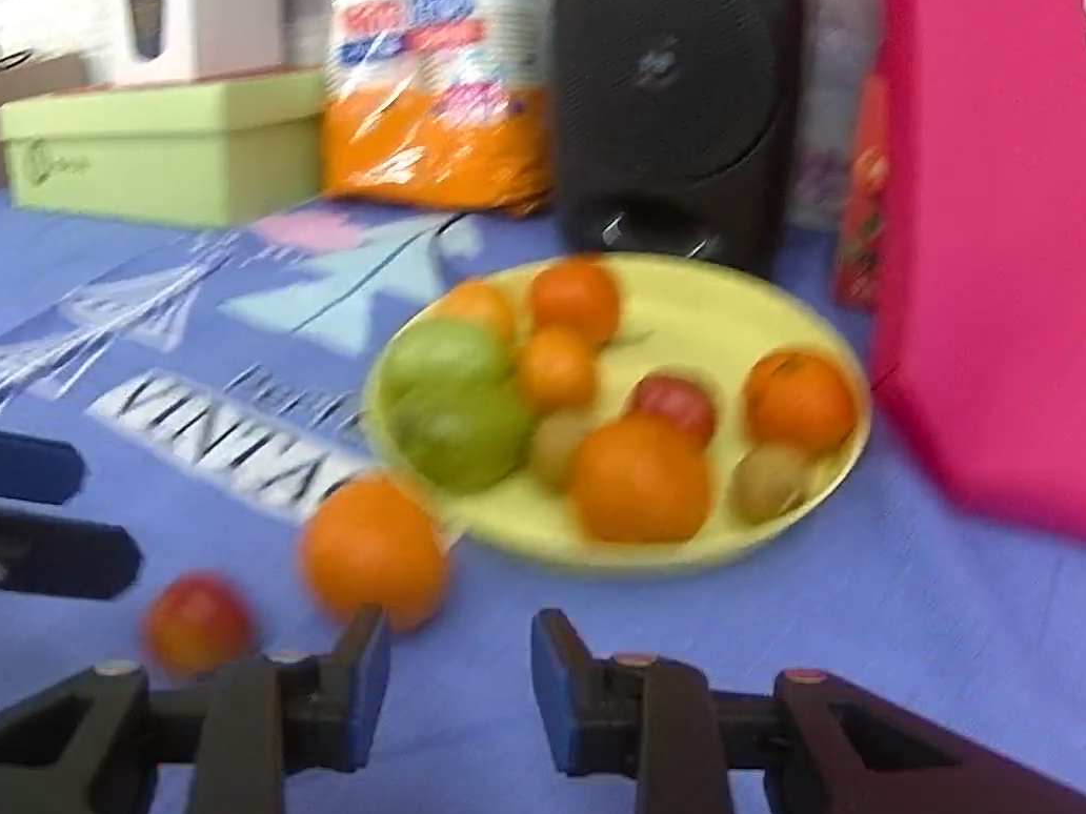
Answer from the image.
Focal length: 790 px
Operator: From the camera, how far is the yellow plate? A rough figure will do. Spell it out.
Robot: three hundred thirty-two millimetres
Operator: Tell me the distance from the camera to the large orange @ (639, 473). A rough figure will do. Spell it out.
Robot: two hundred thirteen millimetres
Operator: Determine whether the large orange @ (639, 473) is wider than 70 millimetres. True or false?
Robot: false
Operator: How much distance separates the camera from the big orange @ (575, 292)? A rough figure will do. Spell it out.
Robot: three hundred seven millimetres
